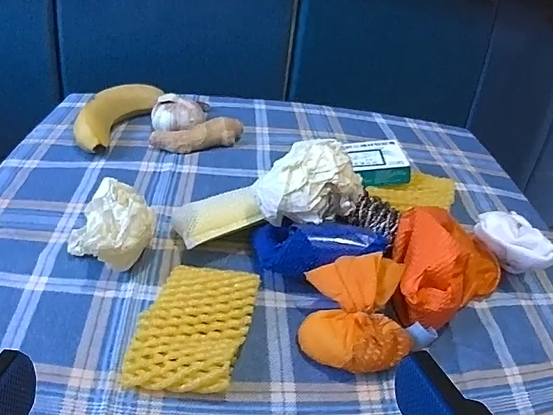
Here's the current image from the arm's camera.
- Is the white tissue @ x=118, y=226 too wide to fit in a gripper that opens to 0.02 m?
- yes
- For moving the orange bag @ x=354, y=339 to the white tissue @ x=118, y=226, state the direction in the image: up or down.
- up
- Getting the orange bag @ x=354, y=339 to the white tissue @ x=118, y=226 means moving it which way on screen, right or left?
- left
